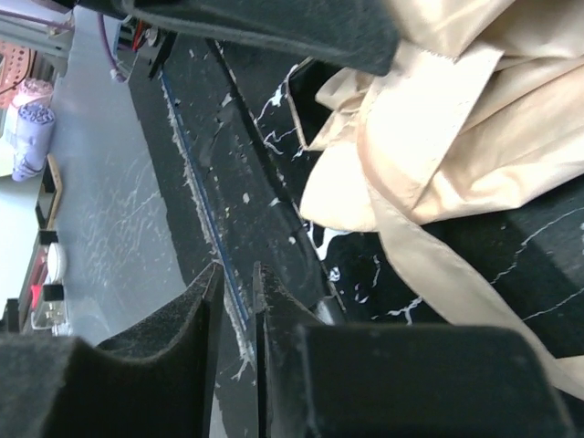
(1) What's the distance from my viewpoint to point (6, 17), in meters? Answer in a sentence.
Solution: I'd say 0.597 m.
(2) What's the distance from my viewpoint to point (203, 67), in meters? Answer in a sentence.
Solution: I'd say 0.304 m.
(3) What's the distance from my viewpoint to point (491, 174), in meters? Answer in a sentence.
Solution: I'd say 0.131 m.
(4) What's the distance from my viewpoint to point (224, 115), in meters? Answer in a sentence.
Solution: I'd say 0.277 m.
